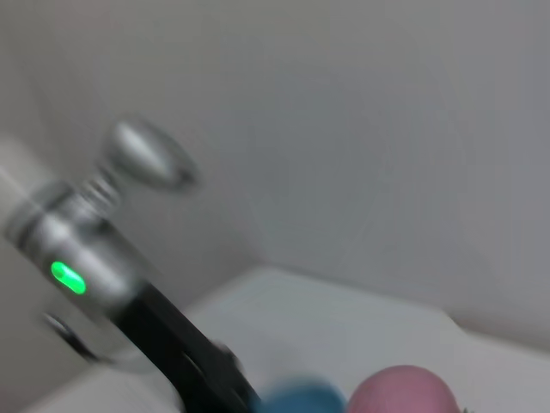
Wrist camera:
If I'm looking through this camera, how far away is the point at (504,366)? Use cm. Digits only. 48
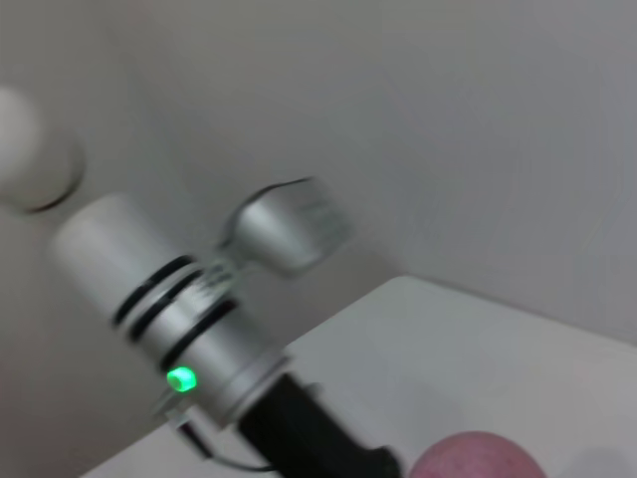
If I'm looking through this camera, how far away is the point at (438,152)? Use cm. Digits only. 64
